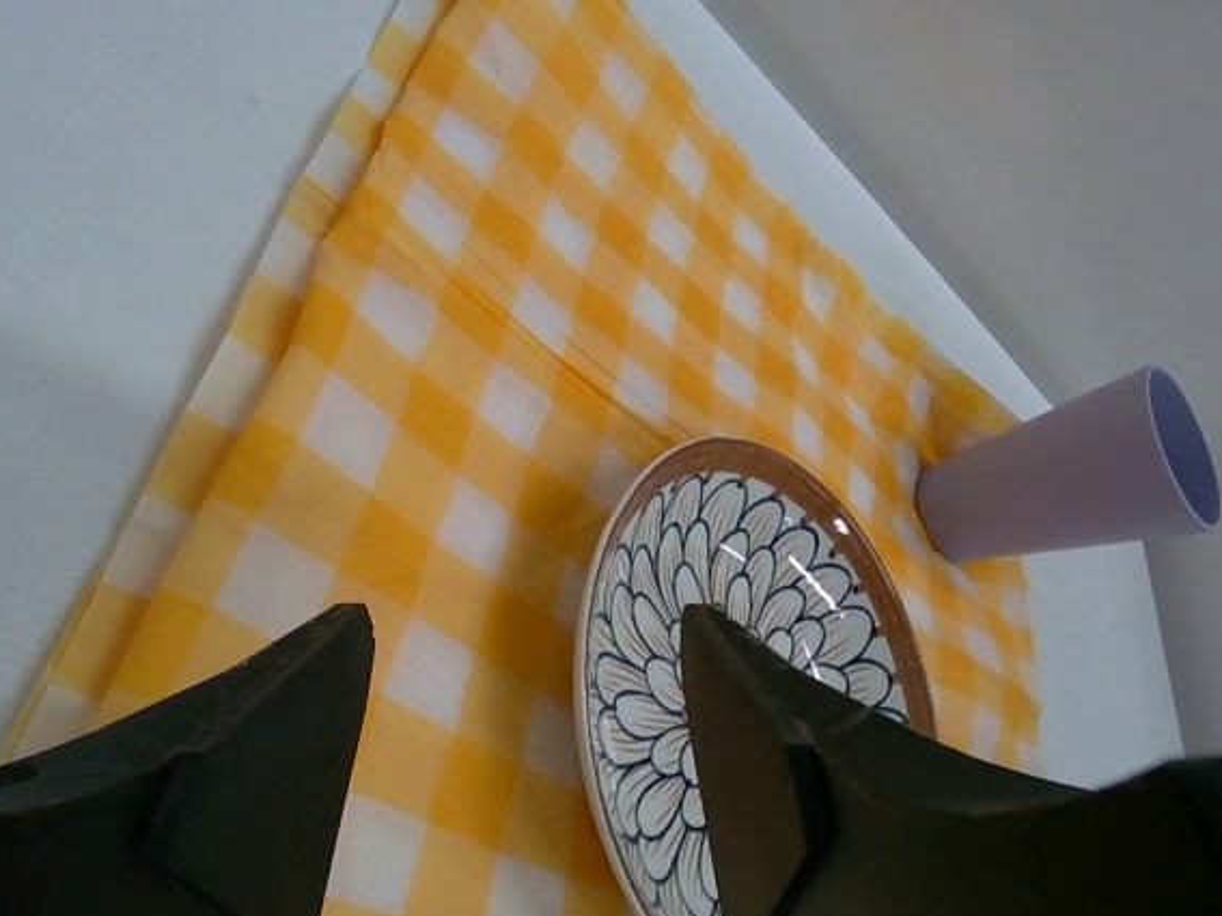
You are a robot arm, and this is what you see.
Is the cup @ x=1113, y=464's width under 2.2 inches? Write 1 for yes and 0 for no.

0

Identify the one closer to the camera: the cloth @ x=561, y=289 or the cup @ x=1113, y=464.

The cloth.

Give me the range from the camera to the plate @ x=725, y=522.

Around 13.3 inches.

